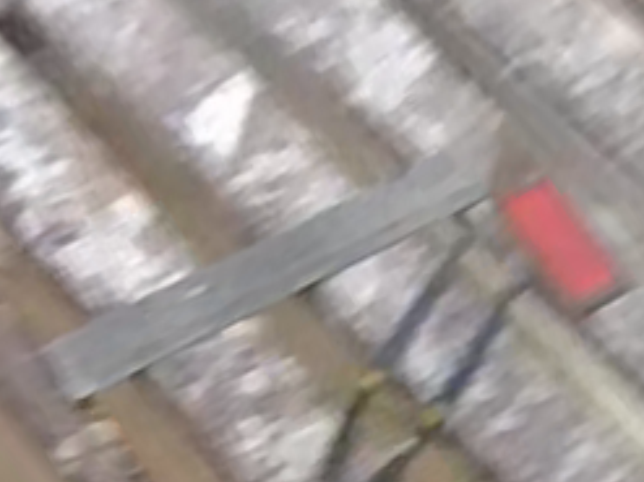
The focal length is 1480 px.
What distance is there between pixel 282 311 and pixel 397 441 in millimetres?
98

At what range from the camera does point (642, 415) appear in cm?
80.4

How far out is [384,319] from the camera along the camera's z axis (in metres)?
0.811

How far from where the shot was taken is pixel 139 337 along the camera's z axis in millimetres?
784

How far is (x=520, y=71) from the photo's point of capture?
913 mm

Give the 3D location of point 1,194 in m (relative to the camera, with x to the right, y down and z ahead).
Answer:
(-0.179, -0.026, 0.819)

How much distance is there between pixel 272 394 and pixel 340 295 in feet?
0.238

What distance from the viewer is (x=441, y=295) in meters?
0.822

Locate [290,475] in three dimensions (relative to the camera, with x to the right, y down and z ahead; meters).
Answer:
(-0.016, 0.121, 0.758)

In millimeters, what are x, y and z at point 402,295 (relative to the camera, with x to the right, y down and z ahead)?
(45, 30, 820)

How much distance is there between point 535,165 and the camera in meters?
0.873

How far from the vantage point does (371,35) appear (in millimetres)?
908

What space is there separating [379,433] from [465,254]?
0.129 meters

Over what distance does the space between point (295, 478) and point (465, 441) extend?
9.2 centimetres

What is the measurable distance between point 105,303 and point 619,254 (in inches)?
11.57

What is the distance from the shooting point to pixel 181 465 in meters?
0.760

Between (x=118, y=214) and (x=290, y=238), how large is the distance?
9.7cm

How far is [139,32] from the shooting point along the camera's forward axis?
88.9 cm
